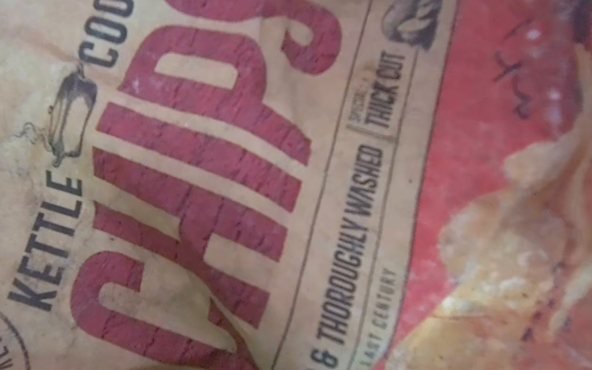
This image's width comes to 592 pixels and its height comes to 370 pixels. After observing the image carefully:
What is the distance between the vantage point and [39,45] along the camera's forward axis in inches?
4.05

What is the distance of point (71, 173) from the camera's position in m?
0.099

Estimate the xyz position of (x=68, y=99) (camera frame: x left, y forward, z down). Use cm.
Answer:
(6.1, 10.1, -2.2)

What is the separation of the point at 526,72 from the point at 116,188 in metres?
0.099

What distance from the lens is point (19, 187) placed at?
9.6 cm

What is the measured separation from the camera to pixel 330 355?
0.320 ft

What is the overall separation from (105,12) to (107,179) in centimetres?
4.4

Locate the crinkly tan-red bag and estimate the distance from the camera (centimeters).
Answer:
(190, 132), 10.2 centimeters

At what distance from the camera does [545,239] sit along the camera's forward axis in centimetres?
10.7

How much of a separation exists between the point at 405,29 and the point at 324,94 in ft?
0.083

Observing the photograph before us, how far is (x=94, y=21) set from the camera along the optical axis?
10.6 centimetres

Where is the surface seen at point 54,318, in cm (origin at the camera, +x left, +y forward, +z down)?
(5.9, 9.0, 3.1)

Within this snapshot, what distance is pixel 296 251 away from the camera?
0.328ft

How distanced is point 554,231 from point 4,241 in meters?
0.129

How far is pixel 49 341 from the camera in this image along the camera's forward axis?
88mm
